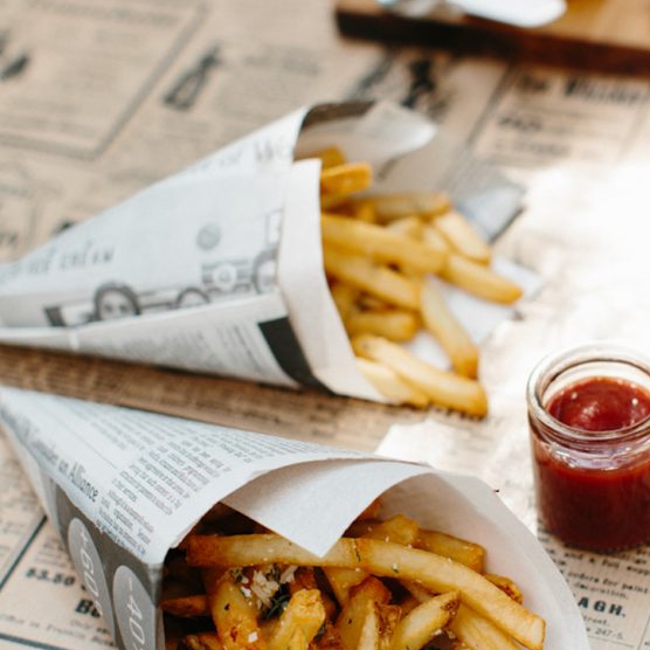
In the actual world, the golden french fry at pixel (379, 564) is how far from the wooden cutting board at pixel (567, 40) (inches)? No need to be exact. Format: JSON
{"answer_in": 11}
Depth check: which is nearer the camera, the wooden cutting board or the glass jar of ketchup? Format: JSON
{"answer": "glass jar of ketchup"}
